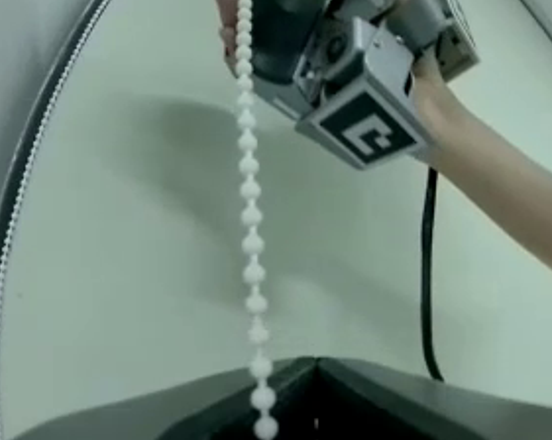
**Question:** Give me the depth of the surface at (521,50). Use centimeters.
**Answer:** 64.0 centimeters

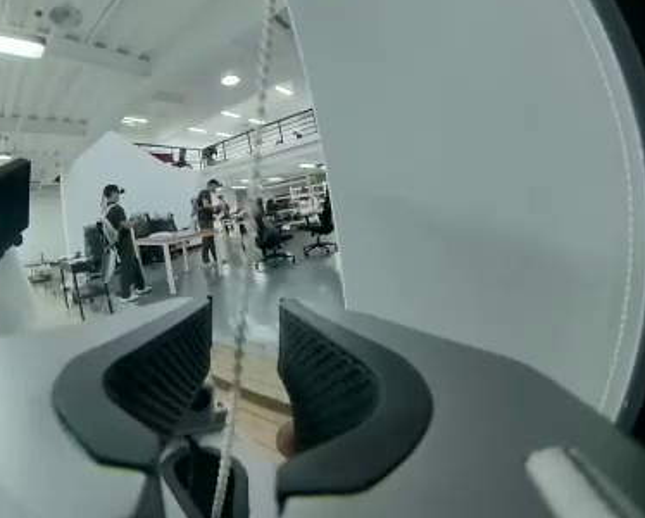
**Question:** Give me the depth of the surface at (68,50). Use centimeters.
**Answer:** 87.0 centimeters

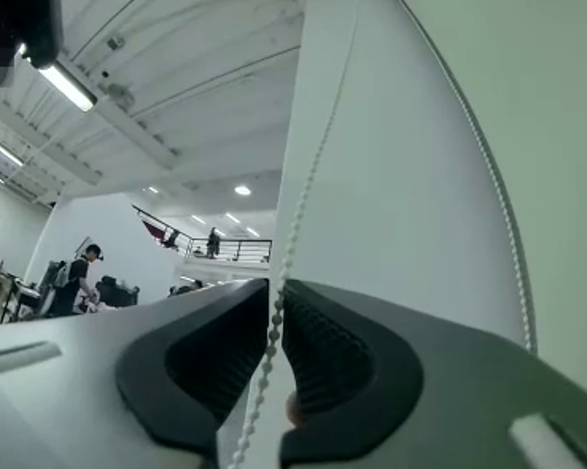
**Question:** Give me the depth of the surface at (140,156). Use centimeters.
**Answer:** 226.9 centimeters

